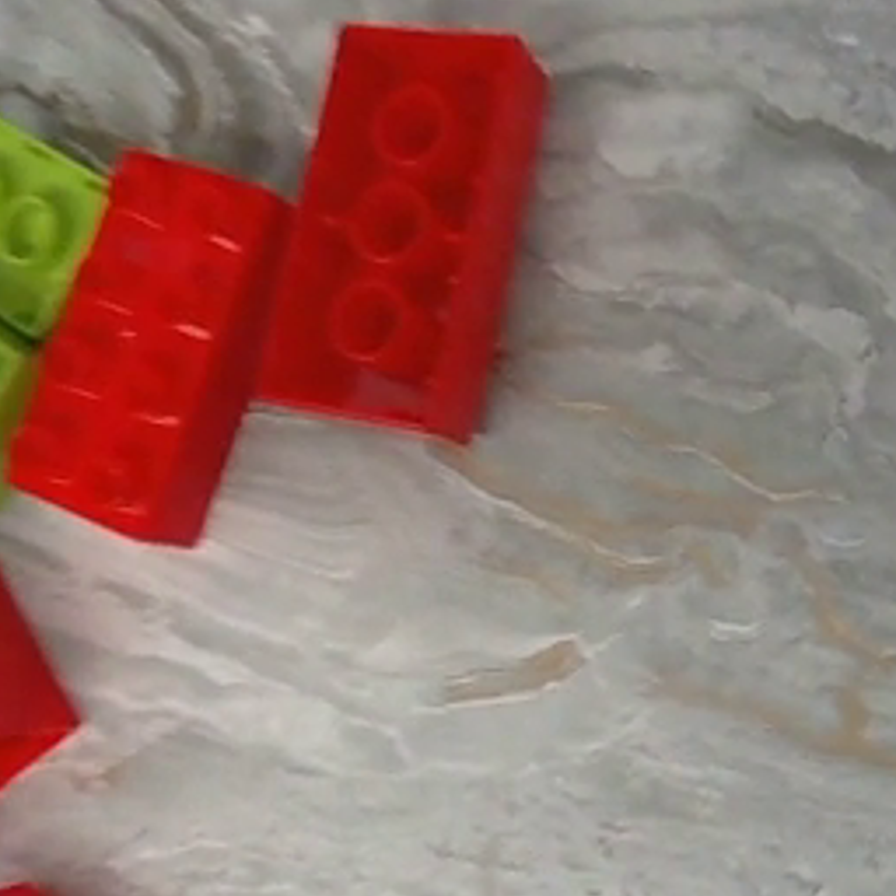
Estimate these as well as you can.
Query: Compute the depth of the red brick in camera coordinates. Use centimetres.
Result: Approximately 22.1 centimeters.
Query: length the red brick please
Use centimetres.
Result: 6.4 centimeters or so.
Query: Before I do anything, I need to know how wide the red brick is. Use centimetres.
Result: It's about 3.7 centimeters across.
